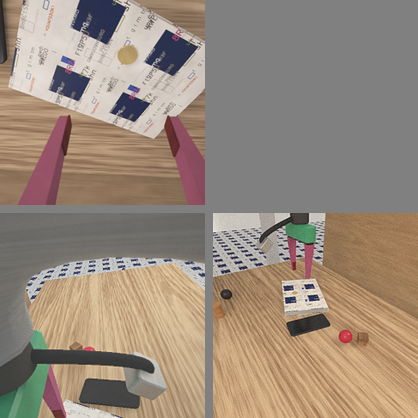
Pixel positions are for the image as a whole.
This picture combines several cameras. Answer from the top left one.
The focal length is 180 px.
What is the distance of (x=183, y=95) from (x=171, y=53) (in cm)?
6.9

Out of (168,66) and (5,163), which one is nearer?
(168,66)

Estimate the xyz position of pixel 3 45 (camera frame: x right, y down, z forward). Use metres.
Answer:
(-0.123, -0.072, 0.232)

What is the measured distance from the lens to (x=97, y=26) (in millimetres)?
200

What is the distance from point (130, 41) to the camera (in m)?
0.21

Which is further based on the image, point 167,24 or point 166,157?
point 166,157

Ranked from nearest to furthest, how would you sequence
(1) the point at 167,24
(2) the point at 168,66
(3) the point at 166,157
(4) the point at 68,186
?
(1) the point at 167,24
(2) the point at 168,66
(3) the point at 166,157
(4) the point at 68,186

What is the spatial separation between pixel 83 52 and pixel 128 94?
0.279 feet

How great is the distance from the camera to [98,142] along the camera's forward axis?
36.1 centimetres

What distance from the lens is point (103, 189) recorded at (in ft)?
1.83

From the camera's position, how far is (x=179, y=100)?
260mm

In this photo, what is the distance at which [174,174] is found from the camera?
425mm

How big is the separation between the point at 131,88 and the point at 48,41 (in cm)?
12.0

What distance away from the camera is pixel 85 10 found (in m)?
0.19

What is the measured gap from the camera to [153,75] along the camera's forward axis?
0.24 meters

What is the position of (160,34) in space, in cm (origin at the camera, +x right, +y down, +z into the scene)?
(6.4, -7.5, 20.3)

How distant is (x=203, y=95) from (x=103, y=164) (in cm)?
24.7

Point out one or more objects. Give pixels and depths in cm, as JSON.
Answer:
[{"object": "book", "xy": [91, 70], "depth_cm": 23.5}, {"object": "coin", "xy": [127, 54], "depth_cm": 21.7}]
